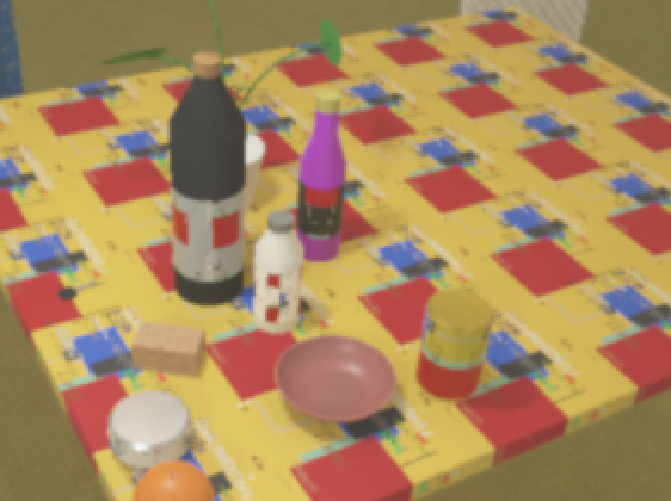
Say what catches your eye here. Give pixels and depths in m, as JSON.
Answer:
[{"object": "bottle", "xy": [321, 182], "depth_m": 1.235}, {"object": "box", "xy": [168, 349], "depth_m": 1.097}, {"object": "can", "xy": [454, 344], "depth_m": 1.061}]

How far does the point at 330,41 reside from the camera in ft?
4.43

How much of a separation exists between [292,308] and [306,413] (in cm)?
17.0

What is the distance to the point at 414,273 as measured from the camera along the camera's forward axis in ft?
4.28

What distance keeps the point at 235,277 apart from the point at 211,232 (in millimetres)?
84

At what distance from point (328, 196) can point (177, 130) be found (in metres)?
0.24

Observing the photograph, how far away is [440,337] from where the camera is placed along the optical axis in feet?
3.49

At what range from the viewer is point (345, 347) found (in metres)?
1.14

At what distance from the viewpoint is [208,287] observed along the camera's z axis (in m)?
1.20

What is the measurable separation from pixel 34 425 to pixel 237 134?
1017mm

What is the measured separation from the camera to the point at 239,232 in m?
1.18

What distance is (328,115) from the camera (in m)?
1.20

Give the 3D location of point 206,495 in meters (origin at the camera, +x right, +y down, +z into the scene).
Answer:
(-0.121, 0.228, 0.912)

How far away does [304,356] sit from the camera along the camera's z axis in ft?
3.72

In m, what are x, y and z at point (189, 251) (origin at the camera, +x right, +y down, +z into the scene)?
(-0.174, 0.002, 1.175)
